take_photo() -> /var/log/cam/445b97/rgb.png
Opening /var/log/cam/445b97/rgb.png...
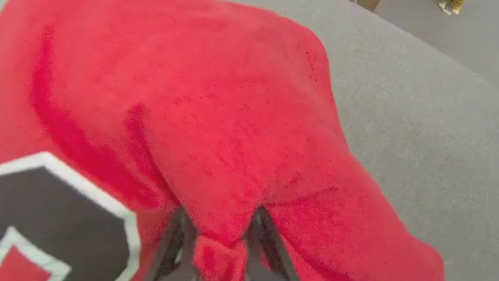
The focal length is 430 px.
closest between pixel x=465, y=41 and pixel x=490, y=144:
pixel x=490, y=144
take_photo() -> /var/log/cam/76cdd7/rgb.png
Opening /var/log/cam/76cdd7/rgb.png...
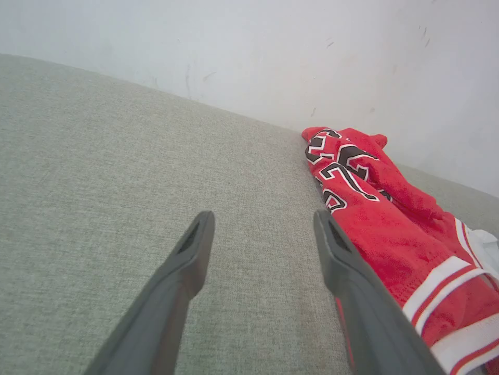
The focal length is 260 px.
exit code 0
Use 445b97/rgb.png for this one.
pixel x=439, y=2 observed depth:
127.8 centimeters
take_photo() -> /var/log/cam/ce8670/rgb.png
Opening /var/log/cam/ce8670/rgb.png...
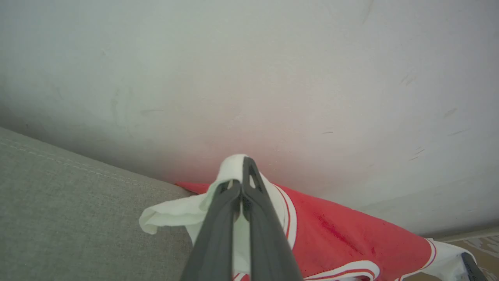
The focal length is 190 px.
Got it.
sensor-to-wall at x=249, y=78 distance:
19.5 centimeters
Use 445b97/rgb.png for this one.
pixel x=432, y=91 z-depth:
44.1 centimeters
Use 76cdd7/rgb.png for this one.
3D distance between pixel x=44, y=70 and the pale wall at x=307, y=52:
40.1 centimeters
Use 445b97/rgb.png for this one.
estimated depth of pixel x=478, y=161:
40.0 centimeters
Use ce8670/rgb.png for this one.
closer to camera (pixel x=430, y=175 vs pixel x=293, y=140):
pixel x=293, y=140
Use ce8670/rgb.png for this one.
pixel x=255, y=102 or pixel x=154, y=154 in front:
pixel x=255, y=102
